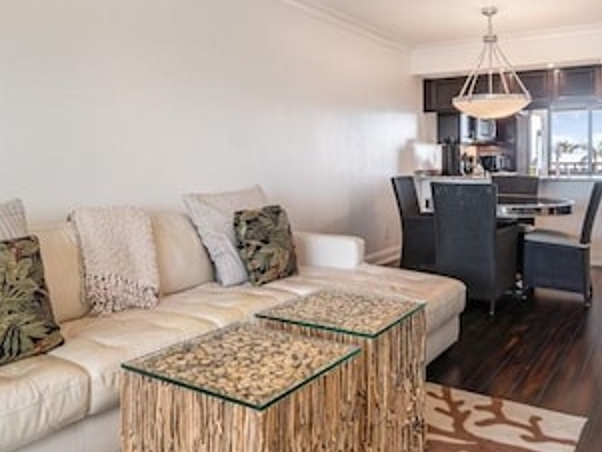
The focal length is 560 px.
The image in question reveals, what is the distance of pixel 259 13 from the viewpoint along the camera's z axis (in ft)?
14.1

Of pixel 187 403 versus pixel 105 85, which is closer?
pixel 187 403

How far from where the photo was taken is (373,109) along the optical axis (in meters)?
5.93

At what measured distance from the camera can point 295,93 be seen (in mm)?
4722

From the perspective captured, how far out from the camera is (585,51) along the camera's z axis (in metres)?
5.50

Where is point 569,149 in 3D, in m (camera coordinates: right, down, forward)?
(3.37, -0.97, 6.73)

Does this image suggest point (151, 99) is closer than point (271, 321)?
No

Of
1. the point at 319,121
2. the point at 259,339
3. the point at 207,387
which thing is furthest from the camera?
the point at 319,121

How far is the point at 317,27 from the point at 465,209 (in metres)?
2.16

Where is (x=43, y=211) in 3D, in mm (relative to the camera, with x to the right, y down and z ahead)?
(-1320, -94, 2993)

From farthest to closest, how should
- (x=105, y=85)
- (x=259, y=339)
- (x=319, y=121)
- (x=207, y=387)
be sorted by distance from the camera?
(x=319, y=121) → (x=105, y=85) → (x=259, y=339) → (x=207, y=387)

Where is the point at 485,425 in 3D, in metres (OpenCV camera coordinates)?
(0.83, 0.88, 2.58)

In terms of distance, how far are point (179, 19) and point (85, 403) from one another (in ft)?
8.28

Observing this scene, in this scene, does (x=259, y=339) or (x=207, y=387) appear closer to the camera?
(x=207, y=387)

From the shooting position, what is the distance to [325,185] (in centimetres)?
516

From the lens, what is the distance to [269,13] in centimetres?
440

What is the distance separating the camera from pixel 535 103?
258 inches

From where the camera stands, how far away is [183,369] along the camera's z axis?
166 cm

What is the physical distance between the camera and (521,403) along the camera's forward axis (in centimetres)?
279

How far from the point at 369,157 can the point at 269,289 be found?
300 centimetres

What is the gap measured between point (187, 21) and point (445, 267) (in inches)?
105

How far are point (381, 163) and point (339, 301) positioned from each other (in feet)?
12.9

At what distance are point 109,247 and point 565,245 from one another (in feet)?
11.4
